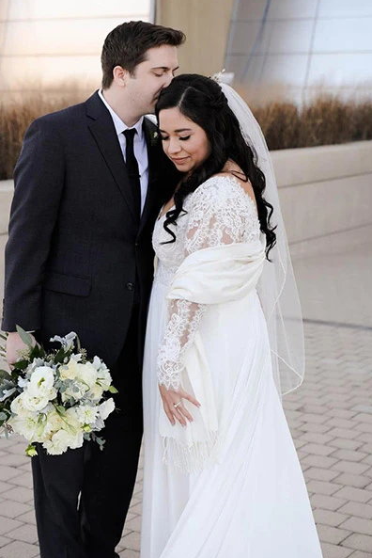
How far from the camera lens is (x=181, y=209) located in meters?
3.41

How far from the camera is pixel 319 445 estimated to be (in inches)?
231

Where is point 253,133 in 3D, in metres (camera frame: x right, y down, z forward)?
(0.23, -0.50, 3.63)

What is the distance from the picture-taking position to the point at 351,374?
7.32 meters

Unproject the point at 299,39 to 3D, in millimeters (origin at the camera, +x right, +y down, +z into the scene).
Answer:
(1958, -4144, 18165)

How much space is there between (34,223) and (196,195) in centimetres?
61

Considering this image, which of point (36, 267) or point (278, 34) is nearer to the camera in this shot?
point (36, 267)

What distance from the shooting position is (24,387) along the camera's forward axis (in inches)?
131

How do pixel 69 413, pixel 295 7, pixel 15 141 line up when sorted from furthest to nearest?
pixel 295 7
pixel 15 141
pixel 69 413

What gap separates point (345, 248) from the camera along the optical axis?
41.2 ft

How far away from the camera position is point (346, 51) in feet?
57.9

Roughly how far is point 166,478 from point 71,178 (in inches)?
42.2

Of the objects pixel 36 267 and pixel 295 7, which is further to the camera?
pixel 295 7

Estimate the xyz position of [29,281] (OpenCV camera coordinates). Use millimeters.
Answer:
(-537, 10, 3606)

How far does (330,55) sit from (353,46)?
432 mm

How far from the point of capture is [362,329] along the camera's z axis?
862 cm

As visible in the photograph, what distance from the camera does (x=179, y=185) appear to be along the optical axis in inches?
137

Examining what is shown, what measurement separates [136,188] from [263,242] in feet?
1.60

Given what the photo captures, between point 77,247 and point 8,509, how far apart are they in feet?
5.86

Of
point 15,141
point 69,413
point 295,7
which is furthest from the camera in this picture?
point 295,7

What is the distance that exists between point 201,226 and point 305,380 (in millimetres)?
4043

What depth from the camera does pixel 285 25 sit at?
18.4 meters
